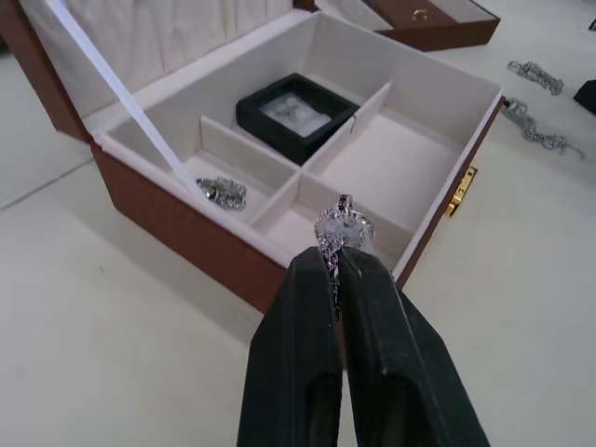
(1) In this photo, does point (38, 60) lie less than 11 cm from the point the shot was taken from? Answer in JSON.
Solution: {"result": false}
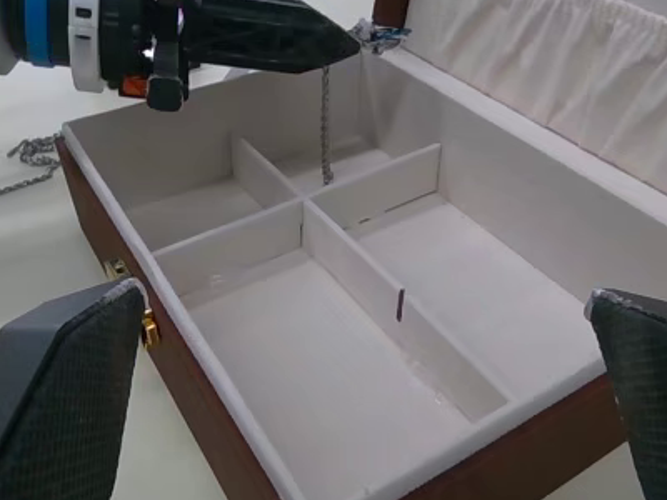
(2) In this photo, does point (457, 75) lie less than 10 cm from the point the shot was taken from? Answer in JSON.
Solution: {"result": false}
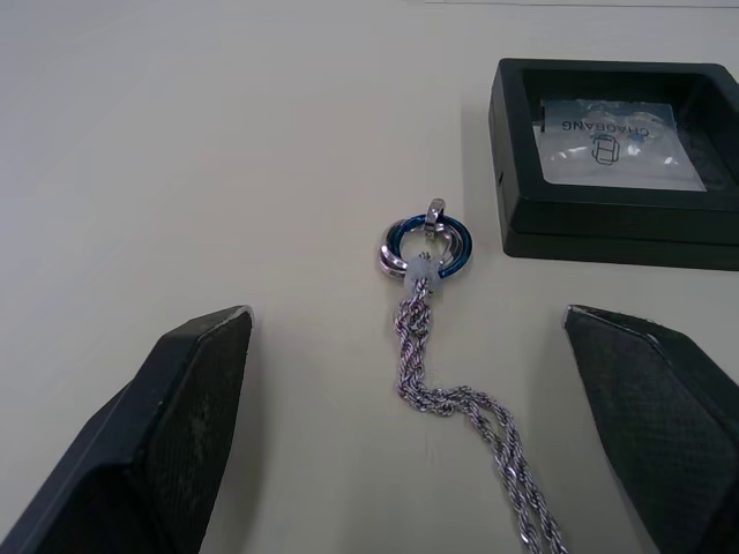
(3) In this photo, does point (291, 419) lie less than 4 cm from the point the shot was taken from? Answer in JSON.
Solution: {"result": false}
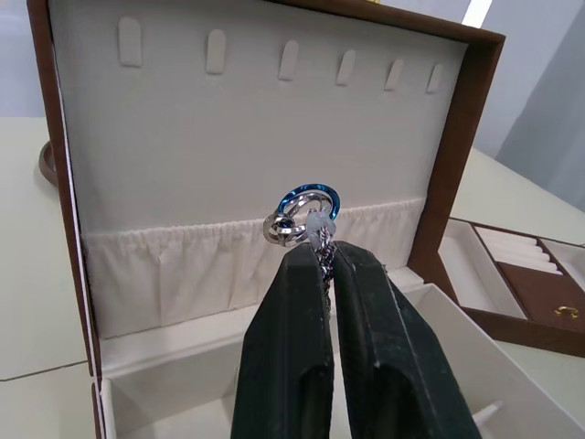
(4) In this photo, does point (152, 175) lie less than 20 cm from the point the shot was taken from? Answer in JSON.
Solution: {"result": true}
